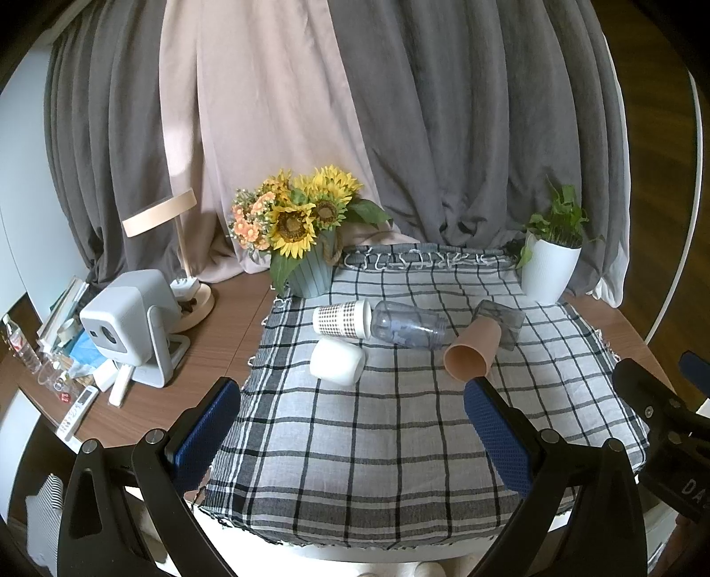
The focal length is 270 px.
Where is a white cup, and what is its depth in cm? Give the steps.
Pixel: (336, 361)
Edge pixels: (330, 382), (344, 341)
Apparent size = sqrt((344 - 330)^2 + (382 - 341)^2) = 43 px
True size ≈ 6.1 cm
Distance from the camera = focal length * true size / apparent size = 270 * 6.1 / 43 = 38.3 cm
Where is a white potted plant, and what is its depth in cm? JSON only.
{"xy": [550, 249], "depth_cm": 43.7}
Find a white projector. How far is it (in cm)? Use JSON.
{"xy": [129, 321], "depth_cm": 32.2}
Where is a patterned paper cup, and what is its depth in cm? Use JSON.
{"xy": [346, 319], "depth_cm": 45.2}
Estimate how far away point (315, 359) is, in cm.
37.6
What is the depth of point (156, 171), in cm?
55.0
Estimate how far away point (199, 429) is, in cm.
7.1
